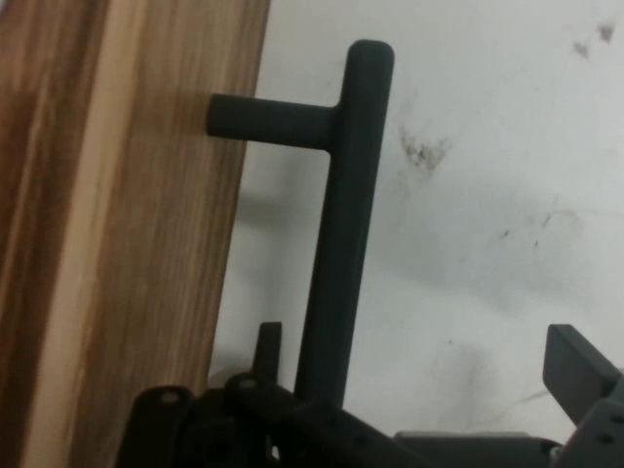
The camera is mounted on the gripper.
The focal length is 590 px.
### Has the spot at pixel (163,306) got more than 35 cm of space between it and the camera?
no

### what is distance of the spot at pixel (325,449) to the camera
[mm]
101 mm, roughly.

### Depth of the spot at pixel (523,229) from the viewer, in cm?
Estimated at 23.7 cm.

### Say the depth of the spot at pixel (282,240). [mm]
Somewhere near 250 mm.

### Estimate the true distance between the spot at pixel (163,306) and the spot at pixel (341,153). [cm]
They're about 7.0 cm apart.

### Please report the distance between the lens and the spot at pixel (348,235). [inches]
The spot at pixel (348,235) sits about 6.8 in away.

